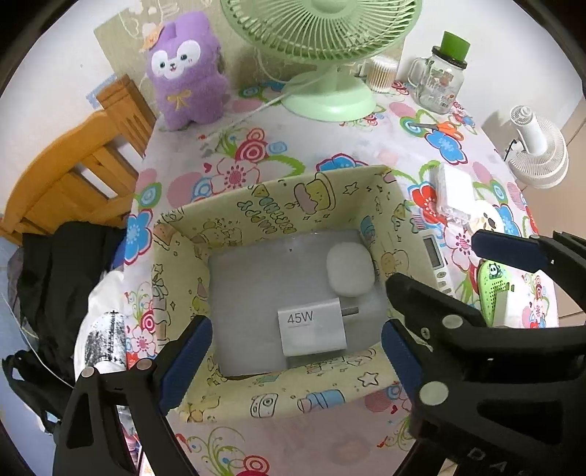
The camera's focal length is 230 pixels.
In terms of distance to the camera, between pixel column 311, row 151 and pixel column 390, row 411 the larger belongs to pixel column 311, row 151.
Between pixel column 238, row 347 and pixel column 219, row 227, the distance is 0.120 m.
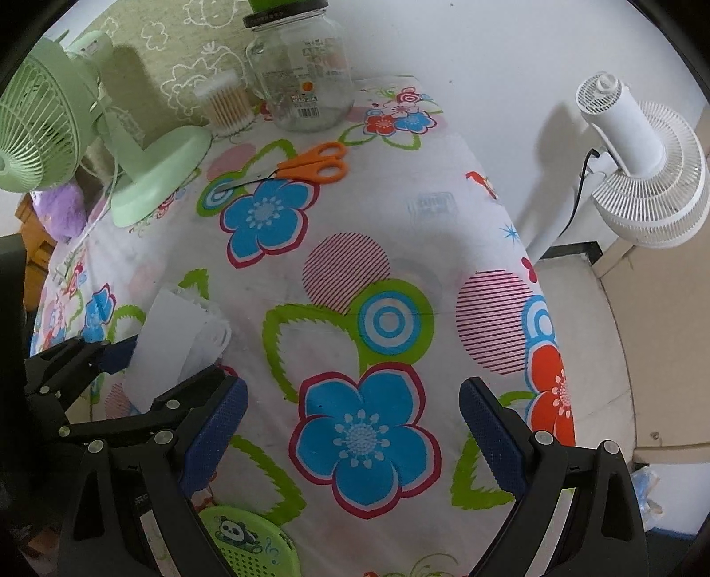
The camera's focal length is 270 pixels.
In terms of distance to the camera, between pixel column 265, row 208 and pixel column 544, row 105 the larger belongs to pixel column 544, row 105.
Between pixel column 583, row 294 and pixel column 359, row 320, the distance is 1.158 m.
